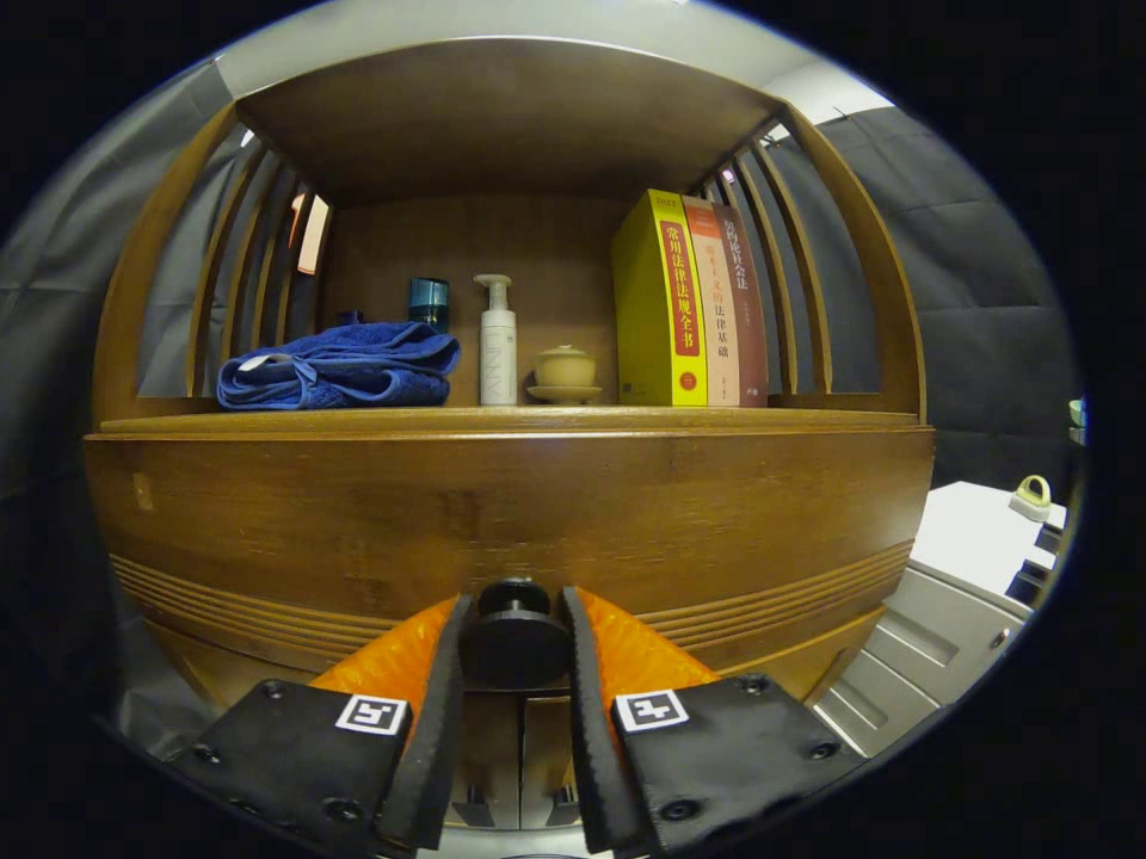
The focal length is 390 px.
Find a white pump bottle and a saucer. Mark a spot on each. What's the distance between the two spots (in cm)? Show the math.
White pump bottle: at (498, 320), depth ≈ 50.8 cm
Saucer: at (567, 395), depth ≈ 50.2 cm
Offset in the image plane ≈ 15.2 cm
Depth offset = 50.8 - 50.2 = 0.6 cm
Total distance = √(offset in the image plane² + depth offset²) = √(15.2² + 0.6²) = 15.2 cm
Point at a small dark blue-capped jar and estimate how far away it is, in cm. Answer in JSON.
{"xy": [429, 290], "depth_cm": 49.2}
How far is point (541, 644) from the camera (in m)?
0.112
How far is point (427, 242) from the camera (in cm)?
52.8
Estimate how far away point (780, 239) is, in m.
0.328
